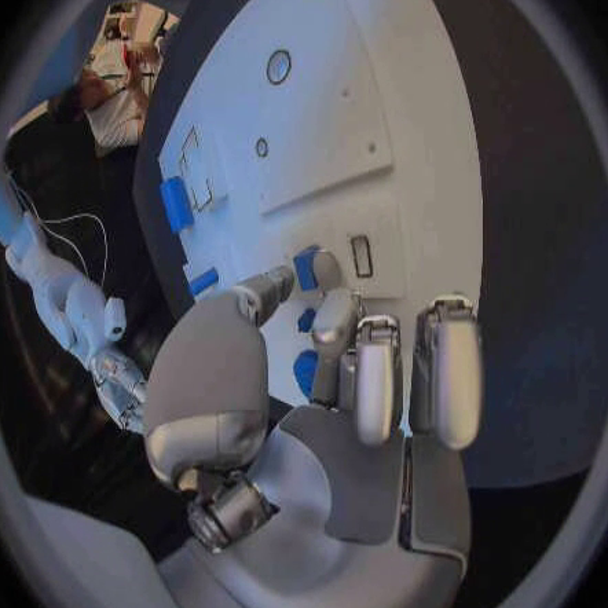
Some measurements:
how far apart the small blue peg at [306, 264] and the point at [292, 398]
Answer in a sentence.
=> The distance is about 0.209 m.
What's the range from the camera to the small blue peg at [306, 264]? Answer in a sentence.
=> It's roughly 0.131 m from the lens.
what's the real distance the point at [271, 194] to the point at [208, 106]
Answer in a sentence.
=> The distance is about 0.122 m.
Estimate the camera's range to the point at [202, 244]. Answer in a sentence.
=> That's 0.243 m.
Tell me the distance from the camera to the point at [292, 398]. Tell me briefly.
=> Around 0.283 m.
